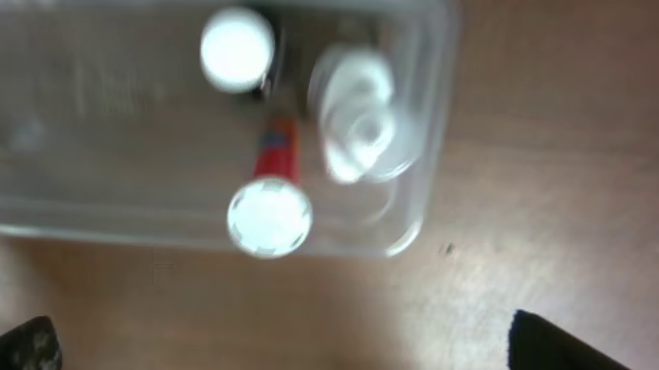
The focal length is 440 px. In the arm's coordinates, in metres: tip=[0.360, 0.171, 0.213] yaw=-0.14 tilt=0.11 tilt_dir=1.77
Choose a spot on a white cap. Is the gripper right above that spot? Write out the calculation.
White cap: at (270, 217)
Spot straight below the gripper: (277, 201)
Offset right in the image ≈ -0.003 m
Offset up in the image ≈ -0.007 m
Image right, in the arm's axes = (cos(yaw), sin(yaw)) = (cos(-0.14), sin(-0.14)) = (0.990, -0.140)
Image up, in the arm's axes = (-sin(yaw), cos(yaw)) = (0.140, 0.990)
Move = offset right × image right + offset up × image up = -0.003 × (0.990, -0.140) + (-0.007) × (0.140, 0.990) = (-0.004, -0.007) m
New position = tip + move = (0.360, 0.171) + (-0.004, -0.007) = (0.356, 0.164) m
Distance to move = √((-0.004)² + (-0.007)²) = 0.008 m
Lined up (within 0.02 m)? 0.008 < 0.02, so yes
